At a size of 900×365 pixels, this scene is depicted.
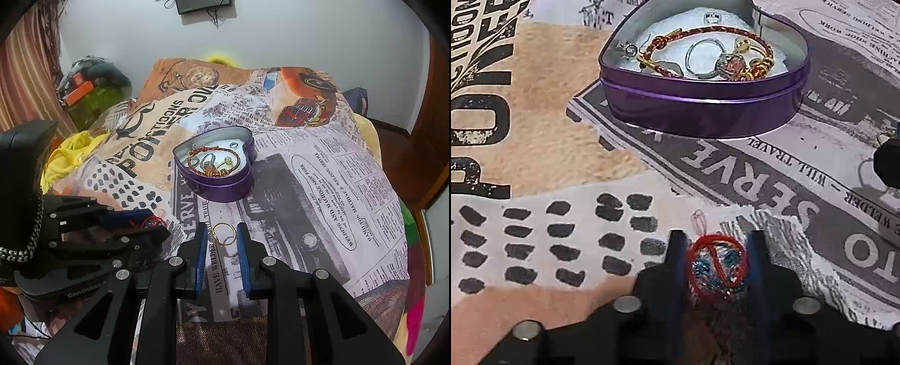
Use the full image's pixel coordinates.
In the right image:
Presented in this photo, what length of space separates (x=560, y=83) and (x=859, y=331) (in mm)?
176

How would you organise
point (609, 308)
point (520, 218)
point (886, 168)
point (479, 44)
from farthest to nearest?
1. point (479, 44)
2. point (520, 218)
3. point (886, 168)
4. point (609, 308)

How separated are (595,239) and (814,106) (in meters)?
0.126

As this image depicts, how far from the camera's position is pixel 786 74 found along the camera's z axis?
0.432 feet

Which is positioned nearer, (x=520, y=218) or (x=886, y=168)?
(x=886, y=168)

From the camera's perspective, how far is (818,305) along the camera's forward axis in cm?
7.5

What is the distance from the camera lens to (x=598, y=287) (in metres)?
0.111

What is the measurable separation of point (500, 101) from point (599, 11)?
0.090 meters

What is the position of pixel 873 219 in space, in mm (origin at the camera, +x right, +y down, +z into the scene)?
(85, 18, 126)

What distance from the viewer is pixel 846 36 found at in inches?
7.53

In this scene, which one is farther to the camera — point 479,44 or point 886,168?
point 479,44

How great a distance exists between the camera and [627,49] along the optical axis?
15.7 centimetres

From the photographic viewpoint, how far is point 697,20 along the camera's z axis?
0.573ft

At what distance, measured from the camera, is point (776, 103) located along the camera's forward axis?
143 millimetres

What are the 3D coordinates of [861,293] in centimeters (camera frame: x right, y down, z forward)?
(7.0, 4.5, 11.0)

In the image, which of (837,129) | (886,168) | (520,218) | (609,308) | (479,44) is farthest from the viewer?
(479,44)

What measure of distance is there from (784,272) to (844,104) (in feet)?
0.365

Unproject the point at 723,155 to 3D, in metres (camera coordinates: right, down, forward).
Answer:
(0.022, -0.012, 0.150)

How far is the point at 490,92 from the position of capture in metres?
0.151

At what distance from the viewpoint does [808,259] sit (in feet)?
0.398

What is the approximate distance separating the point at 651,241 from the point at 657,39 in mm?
102

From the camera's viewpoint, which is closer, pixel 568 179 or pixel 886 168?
pixel 886 168

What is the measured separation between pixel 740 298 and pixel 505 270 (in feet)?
0.279
